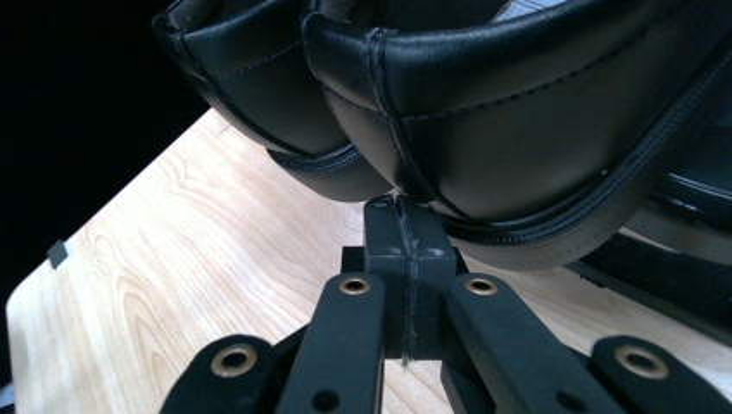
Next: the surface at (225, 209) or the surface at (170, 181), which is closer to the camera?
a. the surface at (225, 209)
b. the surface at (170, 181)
a.
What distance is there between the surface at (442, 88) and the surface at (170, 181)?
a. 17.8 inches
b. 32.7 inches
a.
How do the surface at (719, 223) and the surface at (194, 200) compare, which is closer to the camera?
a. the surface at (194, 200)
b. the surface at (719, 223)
b.
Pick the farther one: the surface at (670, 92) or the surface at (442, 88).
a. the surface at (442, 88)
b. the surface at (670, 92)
b.
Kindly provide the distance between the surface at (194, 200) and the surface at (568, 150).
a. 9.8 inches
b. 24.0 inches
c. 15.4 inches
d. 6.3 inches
c.
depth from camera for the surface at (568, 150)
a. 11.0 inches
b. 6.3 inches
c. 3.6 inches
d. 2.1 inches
c.
